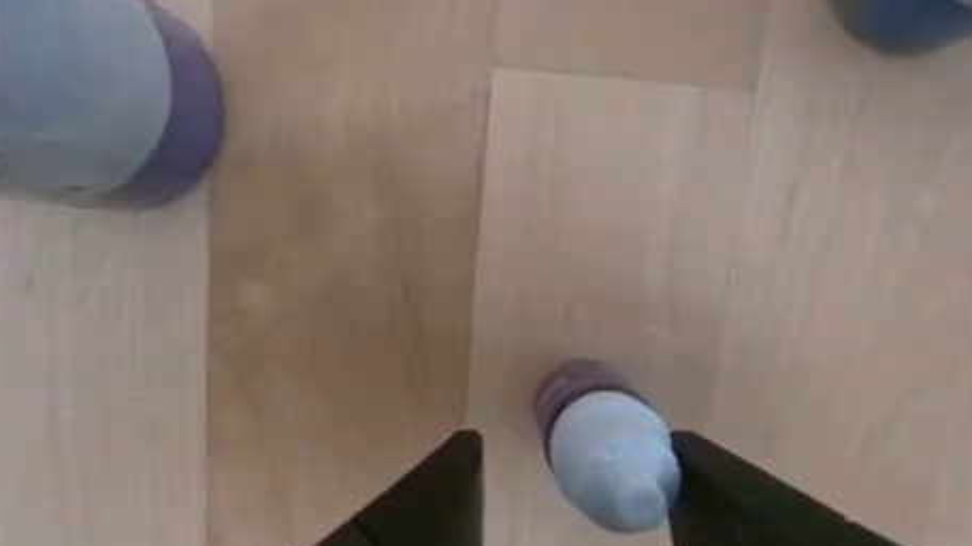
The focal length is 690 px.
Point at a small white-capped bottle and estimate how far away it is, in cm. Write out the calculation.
Position in the image: (604, 434)
Edge pixels: (550, 463), (668, 427)
Size in the image = √((668 - 550)² + (463 - 427)²) = 123 px
True size ≈ 1.8 cm
Depth = focal length × true size / size in the image = 690 × 1.8 / 123 = 10.1 cm
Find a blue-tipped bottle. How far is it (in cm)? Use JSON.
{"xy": [909, 13], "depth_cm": 10.9}
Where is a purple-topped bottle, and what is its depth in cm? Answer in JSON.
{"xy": [18, 86], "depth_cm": 6.8}
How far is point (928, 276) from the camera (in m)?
0.128
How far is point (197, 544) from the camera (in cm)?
13.0
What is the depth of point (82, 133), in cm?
8.1
